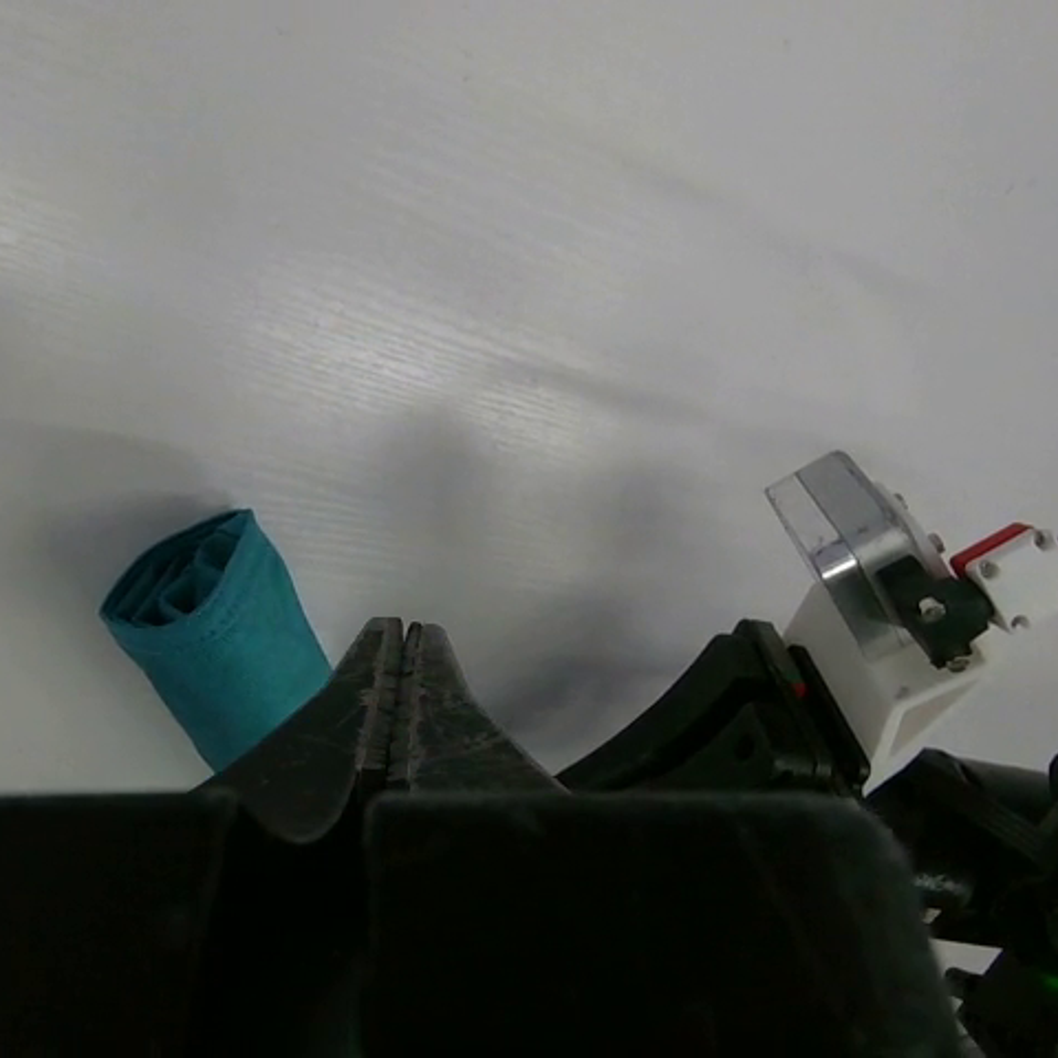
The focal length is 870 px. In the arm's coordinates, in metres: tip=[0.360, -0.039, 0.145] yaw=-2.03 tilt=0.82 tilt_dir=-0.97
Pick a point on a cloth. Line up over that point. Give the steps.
Cloth: at (201, 611)
Where the gripper would land: (231, 528)
Error right in the image ≈ -0.015 m
Error up in the image ≈ -0.017 m
Image right, in the arm's axes = (cos(yaw), sin(yaw)) = (cos(-2.03), sin(-2.03)) = (-0.443, -0.896)
Image up, in the arm's axes = (-sin(yaw), cos(yaw)) = (0.896, -0.443)
Move = error right × image right + error up × image up = -0.015 × (-0.443, -0.896) + (-0.017) × (0.896, -0.443) = (-0.009, 0.021) m
New position = tip + move = (0.360, -0.039) + (-0.009, 0.021) = (0.351, -0.018) m
Distance to move = √((-0.009)² + 0.021²) = 0.023 m
Lined up to begin with (within 0.02 m)? 0.023 ≥ 0.02, so no
